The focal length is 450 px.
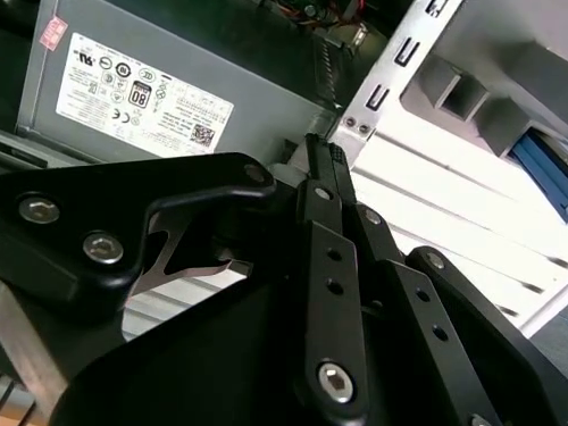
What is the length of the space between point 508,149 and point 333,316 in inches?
12.50

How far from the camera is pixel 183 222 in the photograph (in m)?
0.098

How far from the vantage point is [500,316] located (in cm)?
10.5

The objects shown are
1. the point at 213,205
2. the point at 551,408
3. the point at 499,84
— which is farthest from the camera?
the point at 499,84

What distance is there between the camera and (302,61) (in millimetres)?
255

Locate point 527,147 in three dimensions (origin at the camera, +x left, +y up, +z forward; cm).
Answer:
(-18.1, 4.9, 32.9)

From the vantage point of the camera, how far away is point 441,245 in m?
0.452

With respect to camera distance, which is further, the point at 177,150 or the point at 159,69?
the point at 177,150

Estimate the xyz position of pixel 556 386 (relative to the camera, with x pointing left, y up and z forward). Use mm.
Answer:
(-53, -34, 88)

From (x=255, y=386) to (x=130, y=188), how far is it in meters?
0.046

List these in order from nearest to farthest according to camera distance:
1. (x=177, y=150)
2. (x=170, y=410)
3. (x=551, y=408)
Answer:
(x=170, y=410) → (x=551, y=408) → (x=177, y=150)

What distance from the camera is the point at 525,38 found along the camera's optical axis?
328mm

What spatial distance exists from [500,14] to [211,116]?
0.241 m

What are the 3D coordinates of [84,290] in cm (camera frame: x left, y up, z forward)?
(3.0, -1.2, 6.9)

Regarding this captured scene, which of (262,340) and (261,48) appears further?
(261,48)

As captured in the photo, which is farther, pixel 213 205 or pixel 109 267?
pixel 213 205

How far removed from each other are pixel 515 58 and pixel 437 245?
192mm

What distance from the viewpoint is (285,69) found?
0.228m

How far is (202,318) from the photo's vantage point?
76mm

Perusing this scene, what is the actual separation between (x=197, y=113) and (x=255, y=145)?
0.032 meters

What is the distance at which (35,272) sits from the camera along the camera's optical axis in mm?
70

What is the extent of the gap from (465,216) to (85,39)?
1.186ft

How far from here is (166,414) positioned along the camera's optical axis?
59mm
